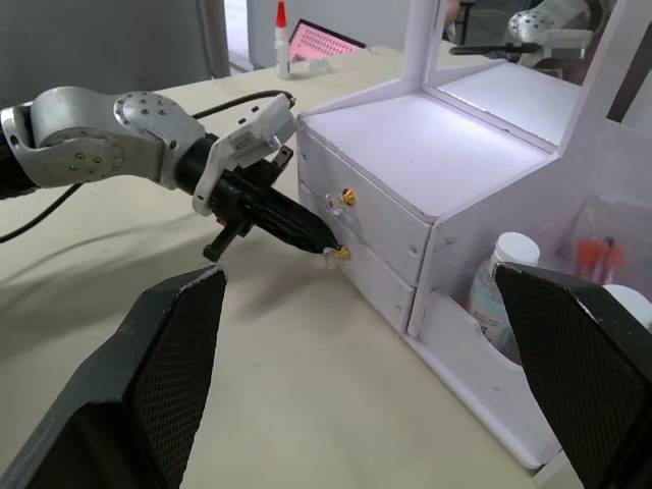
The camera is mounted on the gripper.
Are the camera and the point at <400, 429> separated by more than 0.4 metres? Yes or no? No.
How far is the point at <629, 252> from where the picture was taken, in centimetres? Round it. 31 centimetres.
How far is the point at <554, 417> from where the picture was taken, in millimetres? 80 millimetres.
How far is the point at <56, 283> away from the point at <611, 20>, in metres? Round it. 0.43 metres.
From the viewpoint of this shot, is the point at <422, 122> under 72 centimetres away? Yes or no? Yes.
